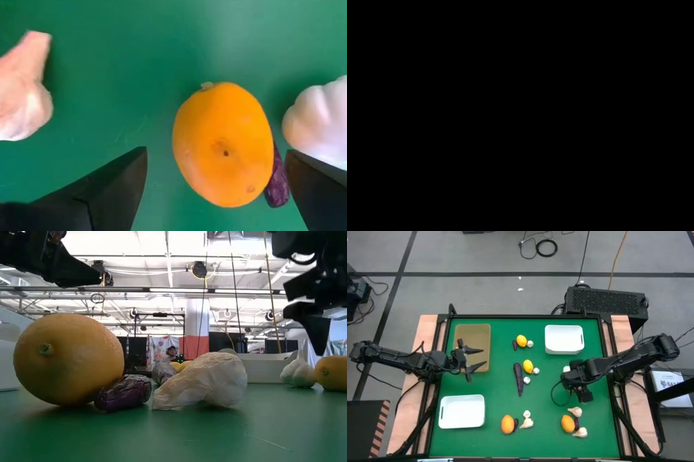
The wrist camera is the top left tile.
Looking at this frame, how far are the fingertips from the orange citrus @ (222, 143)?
16 mm.
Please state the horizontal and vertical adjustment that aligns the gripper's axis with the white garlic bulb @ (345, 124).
Go 64 mm to the right and 12 mm up.
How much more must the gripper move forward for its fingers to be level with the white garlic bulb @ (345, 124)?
Close to 11 mm.
